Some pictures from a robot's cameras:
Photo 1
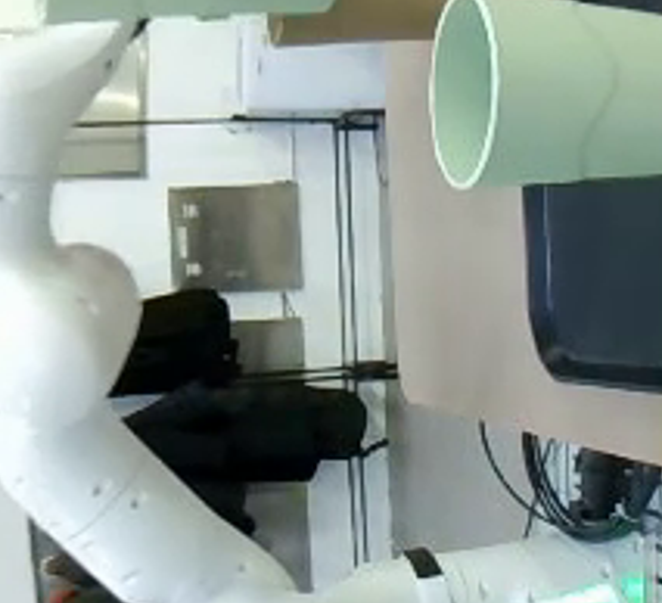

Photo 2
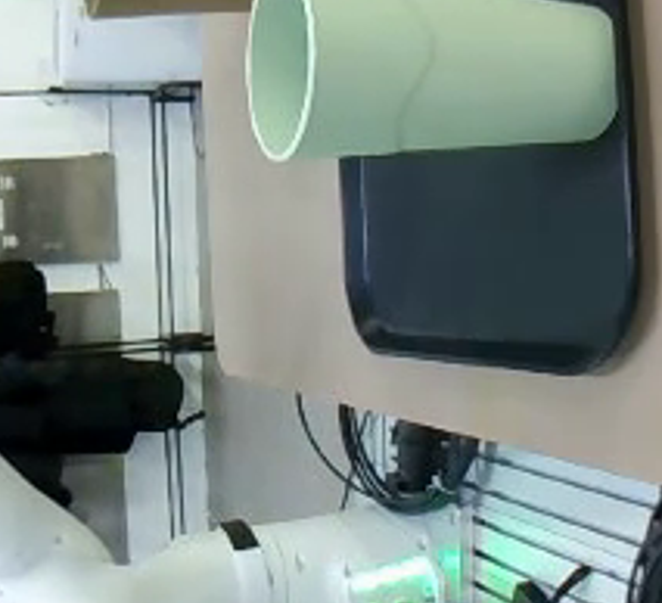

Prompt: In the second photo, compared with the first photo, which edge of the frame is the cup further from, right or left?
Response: right

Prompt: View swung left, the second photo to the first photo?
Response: yes

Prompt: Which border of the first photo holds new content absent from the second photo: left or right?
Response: left

